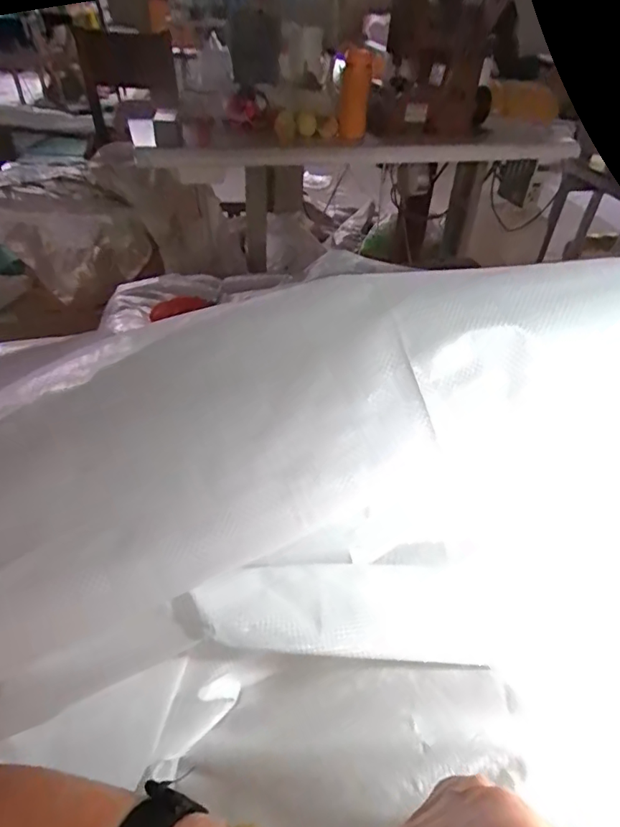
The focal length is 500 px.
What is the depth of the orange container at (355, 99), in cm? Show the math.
Edge pixels: (360, 47), (348, 141)
Actual size ≈ 23.9 cm
Size in pixels = sqrt((360 - 348)^2 + (141 - 47)^2) = 95 px
Depth = focal length * actual size / size in pixels = 500 * 23.9 / 95 = 125.8 cm
